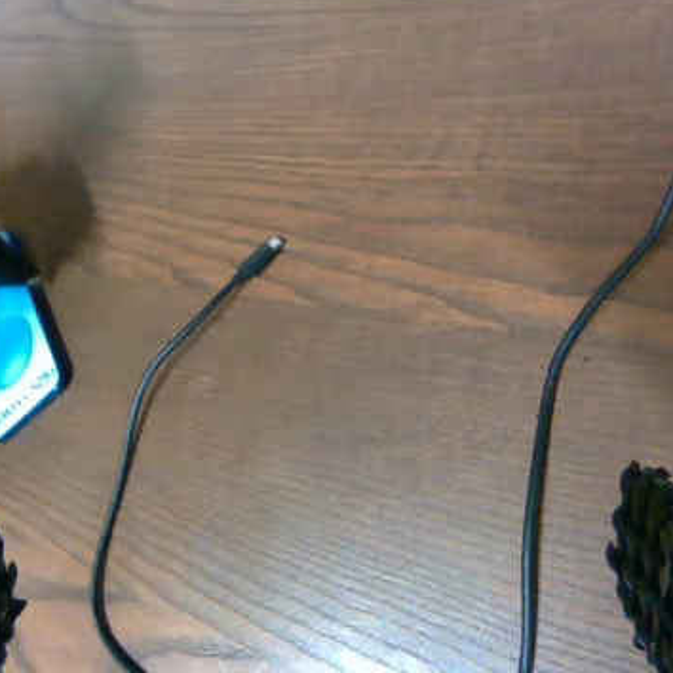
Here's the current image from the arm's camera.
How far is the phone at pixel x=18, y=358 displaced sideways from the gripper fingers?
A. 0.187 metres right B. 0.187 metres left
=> B
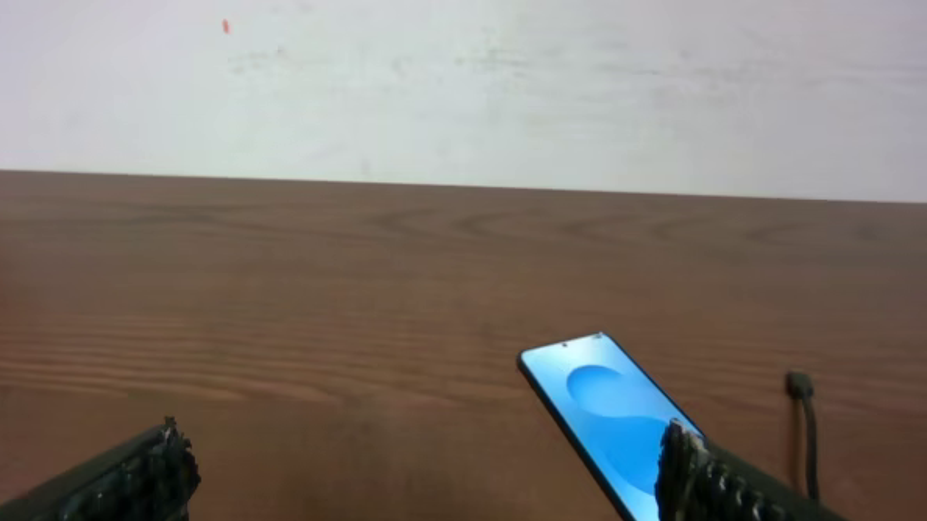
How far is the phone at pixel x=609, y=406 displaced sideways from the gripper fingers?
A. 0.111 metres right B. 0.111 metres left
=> A
